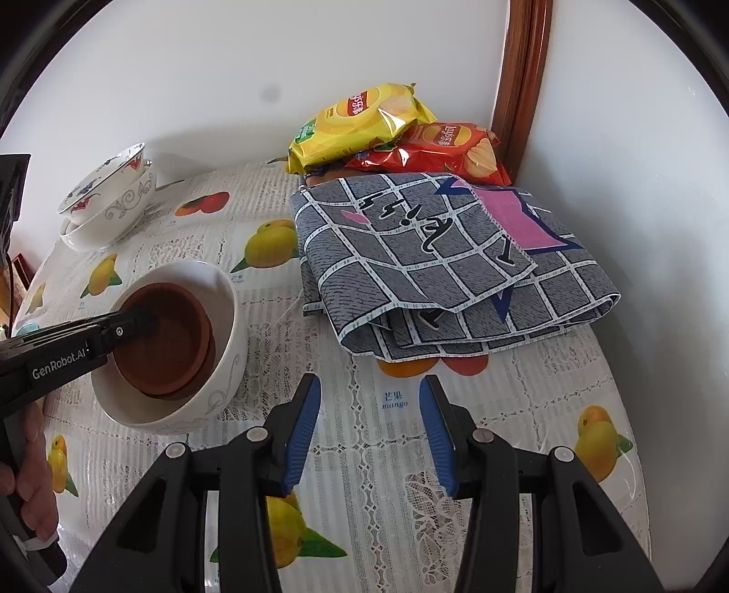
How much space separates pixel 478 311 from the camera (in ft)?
0.646

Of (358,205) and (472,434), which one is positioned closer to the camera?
(472,434)

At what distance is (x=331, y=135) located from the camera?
0.280m

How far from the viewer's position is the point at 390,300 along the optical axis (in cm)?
14.6

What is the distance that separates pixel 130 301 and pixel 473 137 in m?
0.378

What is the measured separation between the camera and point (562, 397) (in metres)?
0.176

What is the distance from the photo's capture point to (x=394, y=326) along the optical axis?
180 millimetres

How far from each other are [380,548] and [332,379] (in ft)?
0.380

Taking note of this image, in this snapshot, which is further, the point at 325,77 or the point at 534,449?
the point at 325,77

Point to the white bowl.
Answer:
(228, 329)

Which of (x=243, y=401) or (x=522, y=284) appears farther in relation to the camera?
(x=522, y=284)

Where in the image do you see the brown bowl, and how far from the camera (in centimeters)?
[162, 340], 14.3 centimeters

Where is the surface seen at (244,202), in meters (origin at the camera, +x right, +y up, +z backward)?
(-0.159, 0.138, -0.311)

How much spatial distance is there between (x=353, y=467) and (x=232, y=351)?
9.8cm

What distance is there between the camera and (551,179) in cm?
35.6

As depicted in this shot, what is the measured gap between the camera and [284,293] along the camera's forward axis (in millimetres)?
227

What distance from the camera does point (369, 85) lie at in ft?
1.109

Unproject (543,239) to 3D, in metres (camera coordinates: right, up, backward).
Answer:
(0.165, 0.068, -0.225)

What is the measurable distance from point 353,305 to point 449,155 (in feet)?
0.800
